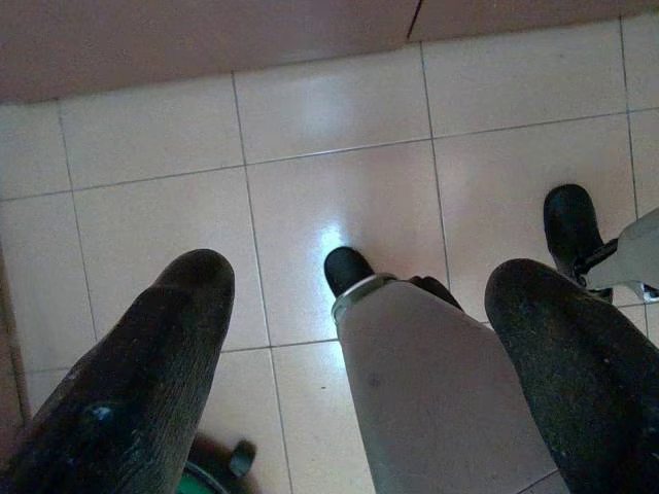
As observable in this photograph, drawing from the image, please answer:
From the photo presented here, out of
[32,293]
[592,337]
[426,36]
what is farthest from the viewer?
[32,293]

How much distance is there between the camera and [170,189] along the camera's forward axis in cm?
64.3

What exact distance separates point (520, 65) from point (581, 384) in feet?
2.126

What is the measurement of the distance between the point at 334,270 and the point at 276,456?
327 millimetres

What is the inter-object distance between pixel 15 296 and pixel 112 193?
0.242 metres

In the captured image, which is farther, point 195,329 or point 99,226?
point 99,226

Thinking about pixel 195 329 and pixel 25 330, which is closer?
pixel 195 329

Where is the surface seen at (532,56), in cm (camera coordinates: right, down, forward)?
(29.0, -27.8, 59.7)

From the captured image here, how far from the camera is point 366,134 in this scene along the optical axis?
62.1 cm

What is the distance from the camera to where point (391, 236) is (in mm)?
647

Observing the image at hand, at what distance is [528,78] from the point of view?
60.7cm

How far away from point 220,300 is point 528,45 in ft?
2.180

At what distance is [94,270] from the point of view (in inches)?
25.96

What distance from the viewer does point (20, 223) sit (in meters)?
0.660

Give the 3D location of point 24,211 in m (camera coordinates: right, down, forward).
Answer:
(-0.501, -0.056, 0.658)

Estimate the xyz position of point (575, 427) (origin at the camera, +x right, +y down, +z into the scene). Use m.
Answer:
(0.042, 0.031, 0.071)

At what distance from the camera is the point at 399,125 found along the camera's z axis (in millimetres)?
617

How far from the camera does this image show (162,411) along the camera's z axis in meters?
0.062

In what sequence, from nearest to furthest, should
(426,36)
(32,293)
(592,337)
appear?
(592,337)
(426,36)
(32,293)

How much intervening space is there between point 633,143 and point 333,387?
0.590m

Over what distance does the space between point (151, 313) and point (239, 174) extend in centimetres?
59.0

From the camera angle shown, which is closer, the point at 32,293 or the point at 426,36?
the point at 426,36

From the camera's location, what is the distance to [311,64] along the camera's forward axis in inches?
24.27
